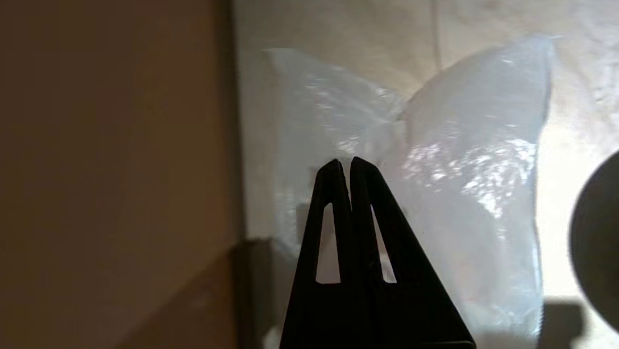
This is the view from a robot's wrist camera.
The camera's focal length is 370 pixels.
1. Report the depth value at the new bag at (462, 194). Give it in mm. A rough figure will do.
482
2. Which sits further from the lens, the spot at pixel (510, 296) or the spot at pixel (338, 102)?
spot at pixel (338, 102)
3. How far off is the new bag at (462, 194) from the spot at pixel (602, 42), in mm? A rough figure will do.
246
